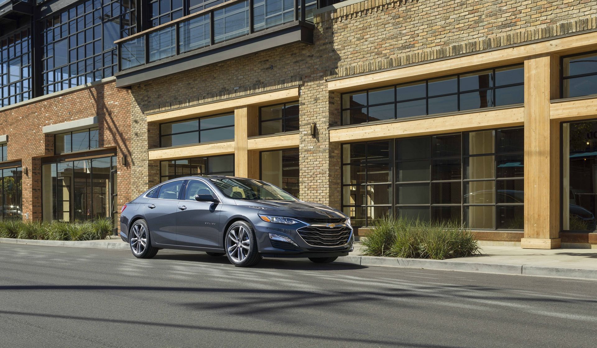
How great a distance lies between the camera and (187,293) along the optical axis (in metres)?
7.36

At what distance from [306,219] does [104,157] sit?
1745 cm

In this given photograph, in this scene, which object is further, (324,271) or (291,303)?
(324,271)

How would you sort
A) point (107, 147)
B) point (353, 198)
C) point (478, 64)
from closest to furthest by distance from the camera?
point (478, 64) → point (353, 198) → point (107, 147)

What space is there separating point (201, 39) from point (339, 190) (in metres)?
7.33

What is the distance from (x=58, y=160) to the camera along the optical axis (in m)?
27.9

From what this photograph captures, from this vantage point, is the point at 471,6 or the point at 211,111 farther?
the point at 211,111

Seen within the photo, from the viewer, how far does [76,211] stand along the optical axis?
26938mm

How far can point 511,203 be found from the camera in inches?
560

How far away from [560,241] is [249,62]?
10.7 metres

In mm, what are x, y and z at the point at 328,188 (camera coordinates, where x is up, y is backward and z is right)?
(-406, -17062, 860)

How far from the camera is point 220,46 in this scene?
19156mm

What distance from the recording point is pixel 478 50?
46.9 feet

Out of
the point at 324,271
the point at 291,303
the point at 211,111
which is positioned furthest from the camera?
the point at 211,111

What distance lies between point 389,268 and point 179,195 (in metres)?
4.27

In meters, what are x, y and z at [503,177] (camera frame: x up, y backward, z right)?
(-0.08, -14.30, 4.93)

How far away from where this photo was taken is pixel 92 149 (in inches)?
998

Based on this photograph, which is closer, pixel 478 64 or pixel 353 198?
pixel 478 64

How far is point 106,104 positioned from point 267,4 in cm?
966

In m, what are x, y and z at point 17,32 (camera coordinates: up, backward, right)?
(7.37, -31.03, -14.65)

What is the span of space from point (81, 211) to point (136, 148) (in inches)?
220

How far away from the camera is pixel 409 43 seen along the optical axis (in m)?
15.6

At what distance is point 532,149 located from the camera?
1348 centimetres
